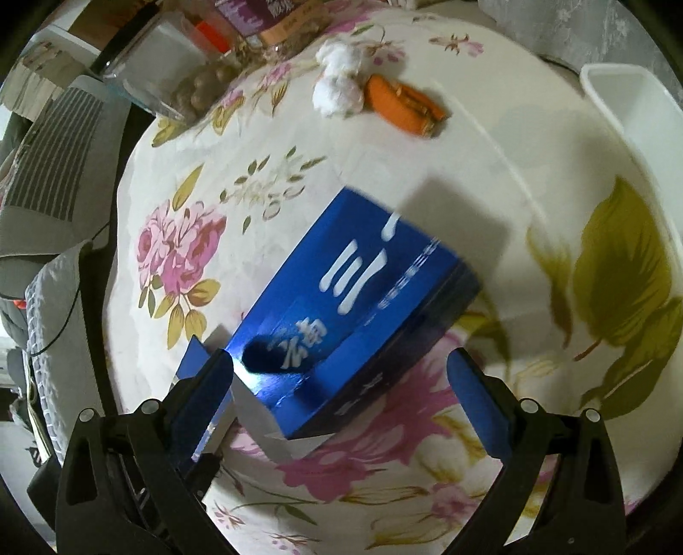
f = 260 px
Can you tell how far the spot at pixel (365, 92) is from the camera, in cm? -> around 14 centimetres
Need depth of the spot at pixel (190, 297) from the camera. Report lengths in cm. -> around 19 centimetres
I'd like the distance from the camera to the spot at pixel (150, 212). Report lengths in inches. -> around 9 inches
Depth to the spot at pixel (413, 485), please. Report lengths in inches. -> around 4 inches
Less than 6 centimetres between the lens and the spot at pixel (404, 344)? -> no
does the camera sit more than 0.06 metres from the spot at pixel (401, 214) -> yes
